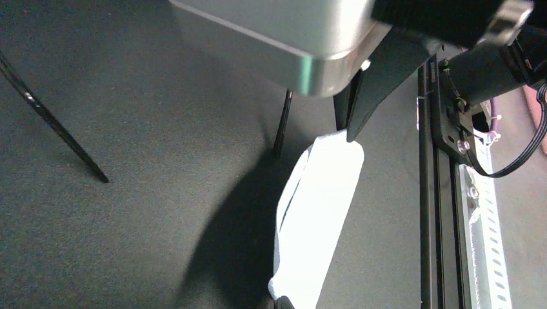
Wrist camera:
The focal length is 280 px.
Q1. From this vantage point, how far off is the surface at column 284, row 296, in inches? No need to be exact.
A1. 5 in

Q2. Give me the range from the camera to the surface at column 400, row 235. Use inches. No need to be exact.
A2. 8 in

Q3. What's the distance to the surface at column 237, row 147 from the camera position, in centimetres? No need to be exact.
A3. 16 cm

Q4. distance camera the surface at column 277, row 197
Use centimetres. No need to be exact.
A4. 16 cm

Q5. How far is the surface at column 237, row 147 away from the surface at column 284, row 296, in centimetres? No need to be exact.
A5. 8 cm

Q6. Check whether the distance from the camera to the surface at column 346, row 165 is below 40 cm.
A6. yep

